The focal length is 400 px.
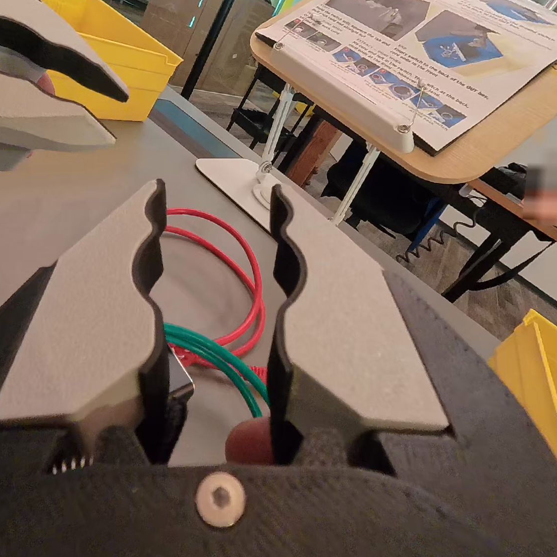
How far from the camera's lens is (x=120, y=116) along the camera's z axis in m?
0.481

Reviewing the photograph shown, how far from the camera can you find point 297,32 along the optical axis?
1.611 feet

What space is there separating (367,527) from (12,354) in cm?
6.2

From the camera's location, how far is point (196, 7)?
2.896 m

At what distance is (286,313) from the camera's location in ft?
0.277

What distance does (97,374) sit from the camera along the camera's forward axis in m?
0.068

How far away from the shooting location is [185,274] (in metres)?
0.339

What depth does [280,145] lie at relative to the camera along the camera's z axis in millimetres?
2210

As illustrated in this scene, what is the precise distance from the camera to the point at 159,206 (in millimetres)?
115

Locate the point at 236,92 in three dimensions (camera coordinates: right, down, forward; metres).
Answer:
(-0.487, -2.100, 4.212)

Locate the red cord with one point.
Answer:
[254, 264]

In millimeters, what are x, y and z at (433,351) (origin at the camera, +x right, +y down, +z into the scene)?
(28, 12, 82)

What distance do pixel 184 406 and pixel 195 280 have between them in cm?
18.1
